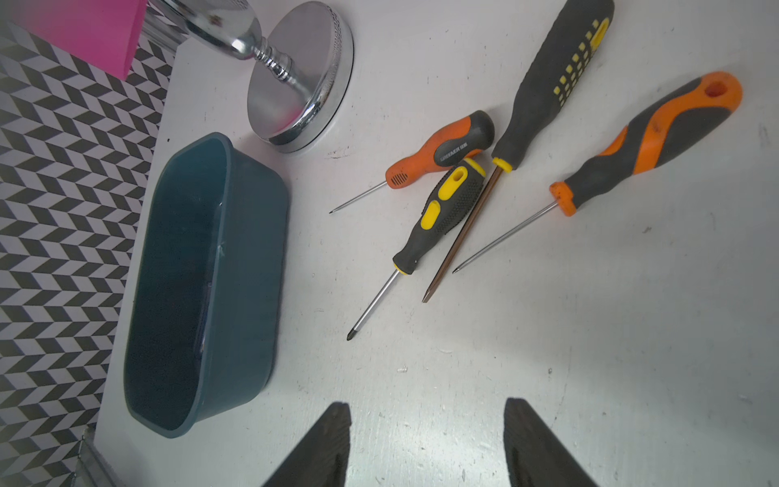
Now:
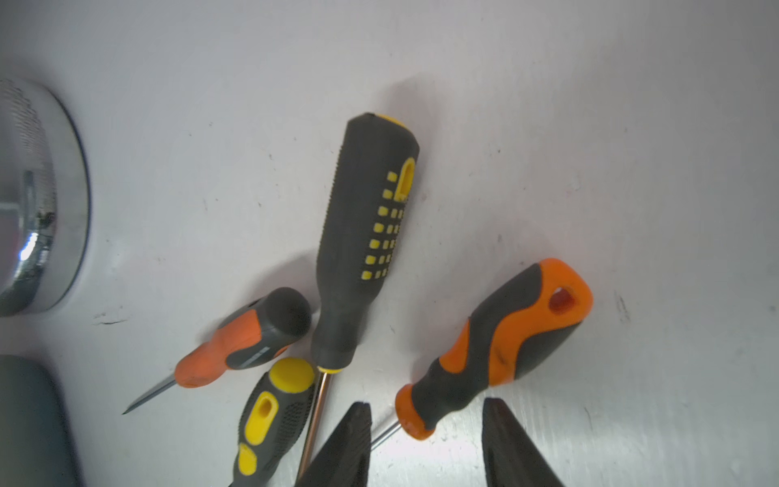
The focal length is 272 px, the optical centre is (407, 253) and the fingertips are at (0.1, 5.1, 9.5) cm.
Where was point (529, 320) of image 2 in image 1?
[685, 102]
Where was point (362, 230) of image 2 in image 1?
[565, 56]
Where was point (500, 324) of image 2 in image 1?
[659, 108]
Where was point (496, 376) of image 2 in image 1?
[644, 155]
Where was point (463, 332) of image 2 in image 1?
[621, 132]
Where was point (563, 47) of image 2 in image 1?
out of view
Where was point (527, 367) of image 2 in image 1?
[671, 153]
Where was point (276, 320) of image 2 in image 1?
[481, 122]
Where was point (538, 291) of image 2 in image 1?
[696, 85]
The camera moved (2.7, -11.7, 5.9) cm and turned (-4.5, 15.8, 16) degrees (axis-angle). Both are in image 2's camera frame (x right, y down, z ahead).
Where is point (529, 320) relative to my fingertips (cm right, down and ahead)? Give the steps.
Same point in image 1: (685, 102)
Lens distortion: small
Without the rotation = (685, 102) rotated by (4.5, -15.8, -16) degrees = (529, 51)
Disparity in y = 51 - 320 = -269 px
Pixels from centre = 51 - 253 = -202 px
Depth = (focal length × move down - pixels from centre × move ahead) / disparity = (272 × (-11.7) - (-202) × 5.9) / (-269) = (-3182.4 - (-1191.8)) / (-269) = -1990.6 / (-269) = 7.4 cm
Right of the camera = (x - centre x) × depth / focal length = (529 - 407) × 7.4 / 272 = 3.3 cm
Down from the camera = (y - centre y) × depth / focal length = (320 - 253) × 7.4 / 272 = 1.8 cm
Offset = (right, down, depth) - fingertips = (3.3, 1.8, 7.4) - (0.1, 5.1, 9.5) = (3.2, -3.3, -2.1) cm
Would the fingertips close on that exact spot? no
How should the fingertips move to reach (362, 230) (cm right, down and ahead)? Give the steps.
Same point in image 1: (565, 56)
Lens distortion: small, but non-square pixels can throw off triangulation
Depth by eye ≈ 9.2 cm
Right of the camera = (x - centre x) × depth / focal length = (362 - 407) × 9.2 / 272 = -1.5 cm
Down from the camera = (y - centre y) × depth / focal length = (230 - 253) × 9.2 / 272 = -0.8 cm
Offset = (right, down, depth) - fingertips = (-1.5, -0.8, 9.2) - (0.1, 5.1, 9.5) = (-1.6, -5.9, -0.3) cm
Would the fingertips close on that exact spot? no
